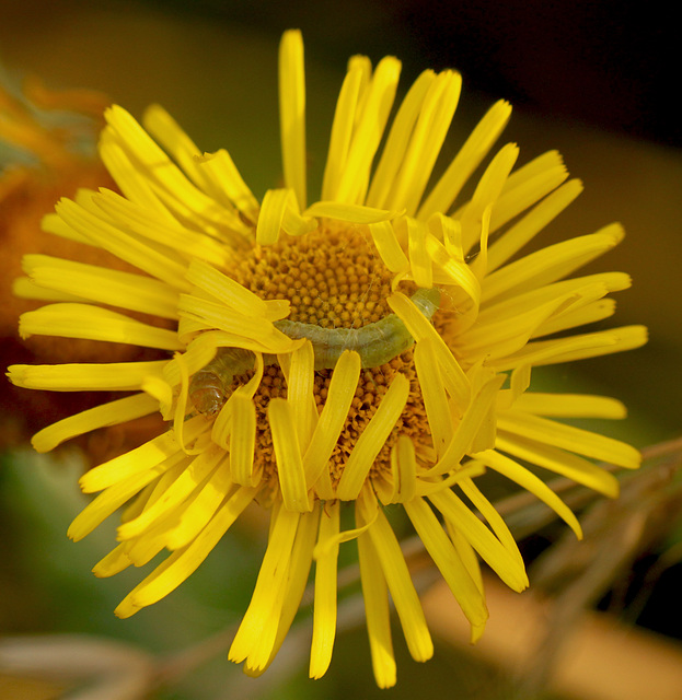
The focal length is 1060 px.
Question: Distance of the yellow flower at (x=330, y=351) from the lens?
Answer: 4.3 centimeters

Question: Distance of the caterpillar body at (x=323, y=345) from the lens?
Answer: 4.3 centimeters

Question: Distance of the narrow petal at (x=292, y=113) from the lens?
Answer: 5.1 centimeters

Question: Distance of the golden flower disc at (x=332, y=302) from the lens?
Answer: 4.5 centimeters

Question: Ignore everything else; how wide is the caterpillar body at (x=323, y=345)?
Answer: 0.2 centimeters

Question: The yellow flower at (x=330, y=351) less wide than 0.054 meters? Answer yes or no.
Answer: yes

